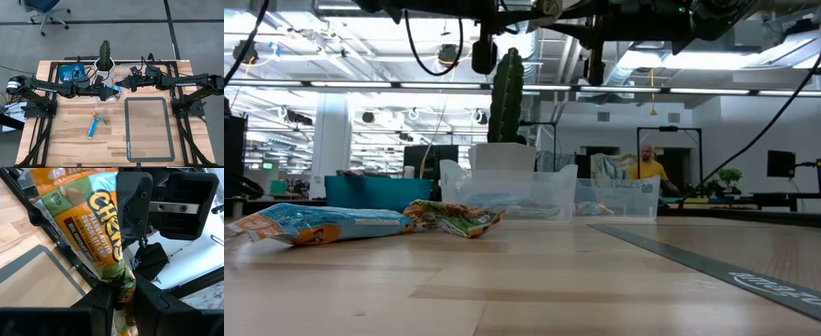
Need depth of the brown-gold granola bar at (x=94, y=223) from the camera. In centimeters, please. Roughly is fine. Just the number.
7
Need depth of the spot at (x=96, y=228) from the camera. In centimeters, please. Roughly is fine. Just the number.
7
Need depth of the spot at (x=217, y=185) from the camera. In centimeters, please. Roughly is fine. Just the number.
14
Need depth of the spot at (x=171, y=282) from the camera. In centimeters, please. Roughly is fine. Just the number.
386
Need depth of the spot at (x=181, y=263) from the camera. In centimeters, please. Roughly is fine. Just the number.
401
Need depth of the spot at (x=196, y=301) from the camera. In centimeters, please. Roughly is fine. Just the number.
244
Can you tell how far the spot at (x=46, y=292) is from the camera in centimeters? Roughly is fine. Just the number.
41
